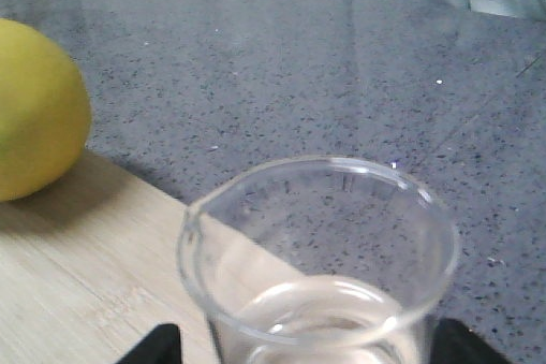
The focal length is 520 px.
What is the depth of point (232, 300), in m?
0.137
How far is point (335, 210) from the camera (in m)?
0.225
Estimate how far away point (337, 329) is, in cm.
15.1
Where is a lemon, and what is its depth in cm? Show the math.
Pixel: (28, 114)
Opposite edges: (28, 26), (28, 193)
Apparent size = 193 - 26 = 167 px
True size ≈ 6.0 cm
Distance = focal length * true size / apparent size = 520 * 6.0 / 167 = 18.7 cm
